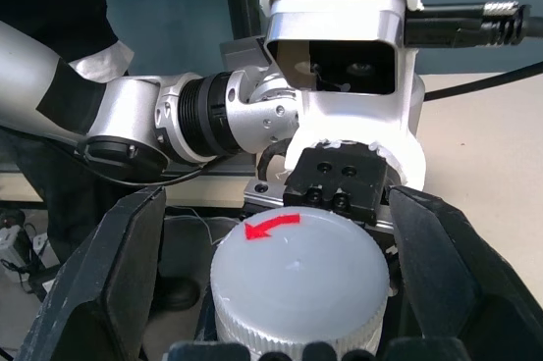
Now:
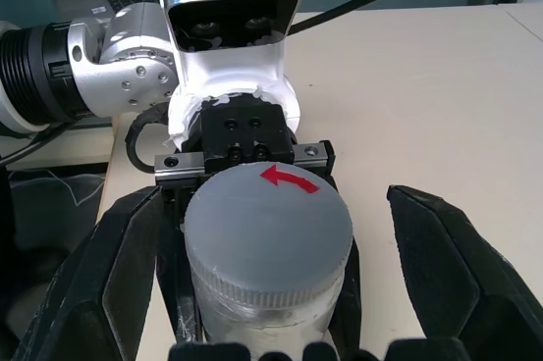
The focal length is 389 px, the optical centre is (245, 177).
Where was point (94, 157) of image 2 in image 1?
[233, 202]
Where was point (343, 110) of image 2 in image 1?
[492, 174]
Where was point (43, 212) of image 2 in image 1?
[183, 246]
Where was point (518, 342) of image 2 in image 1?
on the gripper
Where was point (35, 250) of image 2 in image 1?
[171, 279]
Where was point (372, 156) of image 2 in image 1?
[525, 226]
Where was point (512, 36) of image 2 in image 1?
out of view
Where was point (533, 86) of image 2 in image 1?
out of view
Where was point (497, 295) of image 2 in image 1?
on the gripper
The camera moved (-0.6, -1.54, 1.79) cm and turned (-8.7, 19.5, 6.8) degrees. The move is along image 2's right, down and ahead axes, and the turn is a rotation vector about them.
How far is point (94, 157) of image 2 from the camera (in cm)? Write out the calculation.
Same point in image 1: (233, 202)
Lens distortion: small
Without the rotation = (233, 202) rotated by (8.7, -19.5, -6.8) degrees = (93, 152)
Disparity in y = 152 - 157 = -5 px, too small to triangulate
Estimated depth ≈ 103.7 cm
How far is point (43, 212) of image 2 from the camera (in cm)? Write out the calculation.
Same point in image 1: (183, 246)
Lens distortion: small
Without the rotation = (183, 246) rotated by (8.7, -19.5, -6.8) degrees = (42, 206)
Disparity in y = 206 - 212 = -6 px, too small to triangulate
Estimated depth ≈ 100.3 cm
